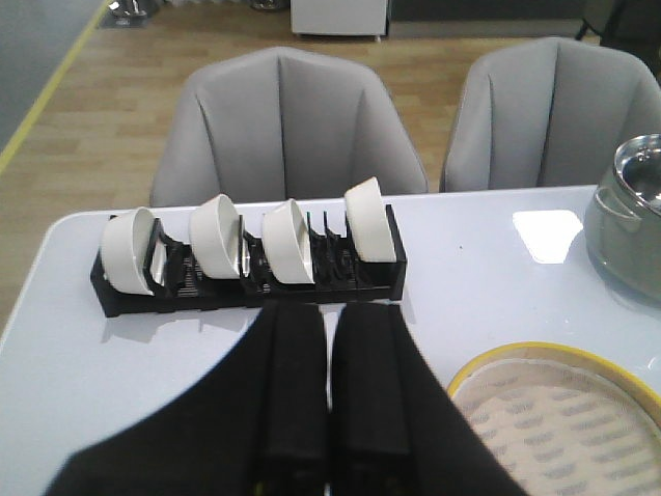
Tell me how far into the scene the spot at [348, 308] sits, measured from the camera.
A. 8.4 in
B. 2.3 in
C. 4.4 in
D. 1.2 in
C
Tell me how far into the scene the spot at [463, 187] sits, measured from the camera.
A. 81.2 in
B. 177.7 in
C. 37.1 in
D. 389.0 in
C
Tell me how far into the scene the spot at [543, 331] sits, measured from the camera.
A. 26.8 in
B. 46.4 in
A
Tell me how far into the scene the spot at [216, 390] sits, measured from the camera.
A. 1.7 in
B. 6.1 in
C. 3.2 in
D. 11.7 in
C
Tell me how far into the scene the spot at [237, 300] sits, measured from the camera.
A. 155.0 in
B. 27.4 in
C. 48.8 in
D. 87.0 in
B
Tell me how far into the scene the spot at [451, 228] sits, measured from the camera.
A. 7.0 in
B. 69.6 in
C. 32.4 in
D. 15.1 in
C
